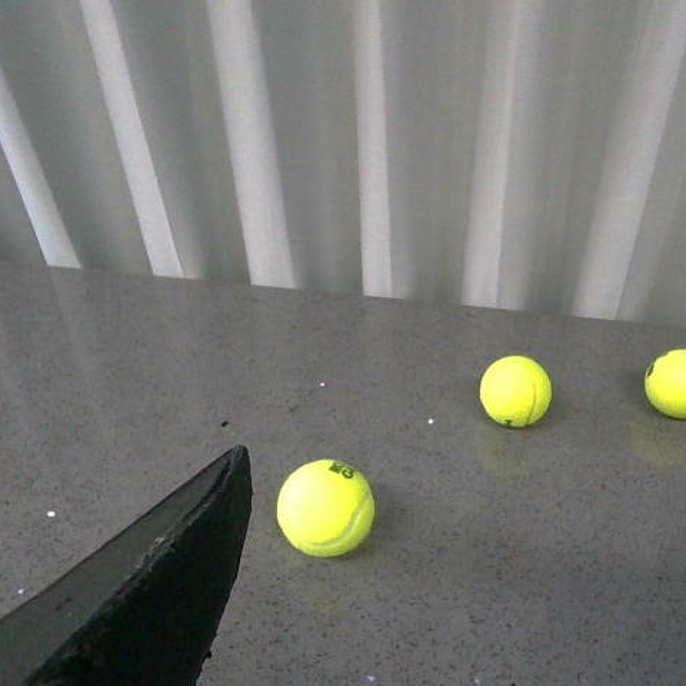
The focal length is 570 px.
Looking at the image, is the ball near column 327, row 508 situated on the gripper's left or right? left
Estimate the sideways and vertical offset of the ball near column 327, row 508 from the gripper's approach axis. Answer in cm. 7.3 centimeters left, 20.8 centimeters down
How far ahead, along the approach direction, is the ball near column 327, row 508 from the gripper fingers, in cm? 19.6 centimeters
